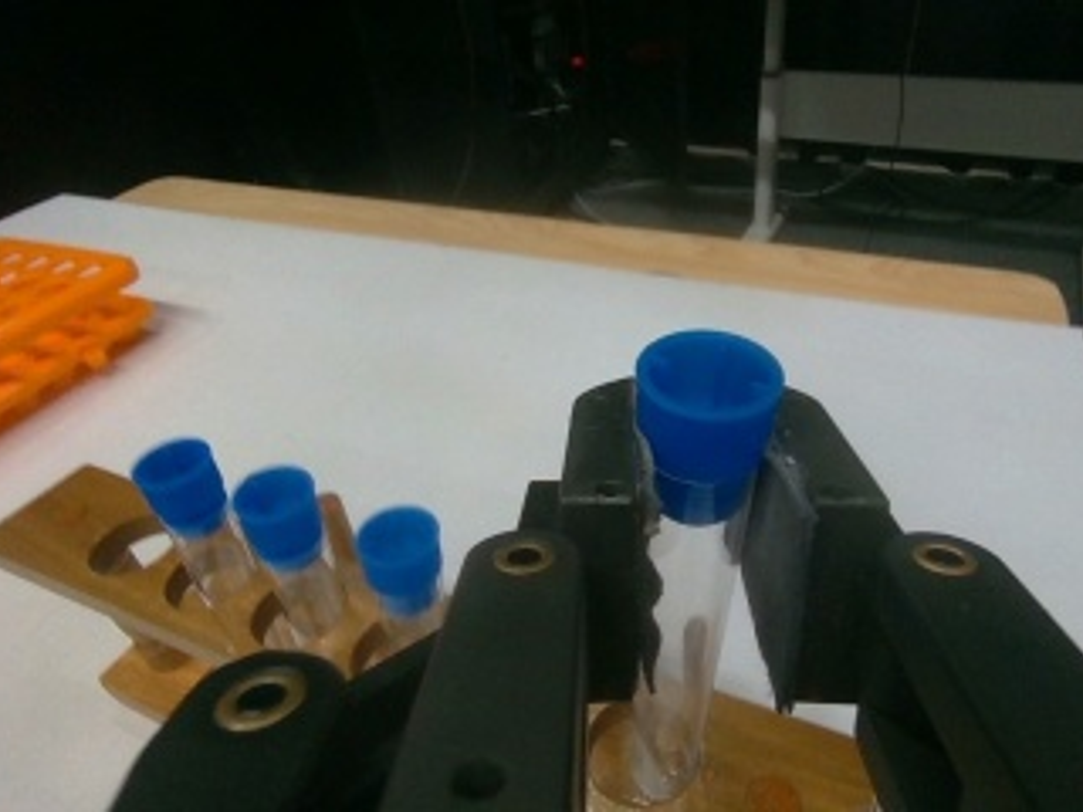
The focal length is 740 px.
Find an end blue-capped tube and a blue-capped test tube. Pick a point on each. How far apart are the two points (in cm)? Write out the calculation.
End blue-capped tube: at (397, 539), depth: about 14.7 cm
Blue-capped test tube: at (177, 482), depth: about 15.8 cm
Offset in the image plane: about 5.2 cm
Depth offset = 15.8 - 14.7 = 1.1 cm
Total distance = sqrt(offset in the image plane^2 + depth offset^2) = sqrt(5.2^2 + 1.1^2) = 5.3 cm
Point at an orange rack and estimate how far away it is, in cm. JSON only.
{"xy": [18, 312], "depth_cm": 38.6}
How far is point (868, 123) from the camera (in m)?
1.65
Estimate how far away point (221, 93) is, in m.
1.54
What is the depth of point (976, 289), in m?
0.47
